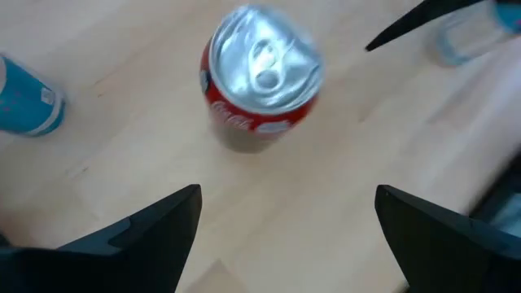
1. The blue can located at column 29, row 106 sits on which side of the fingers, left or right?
left
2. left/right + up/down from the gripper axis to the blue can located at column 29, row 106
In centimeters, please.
17.8 to the left, 2.1 up
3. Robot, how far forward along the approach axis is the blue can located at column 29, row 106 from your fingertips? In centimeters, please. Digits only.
8.9
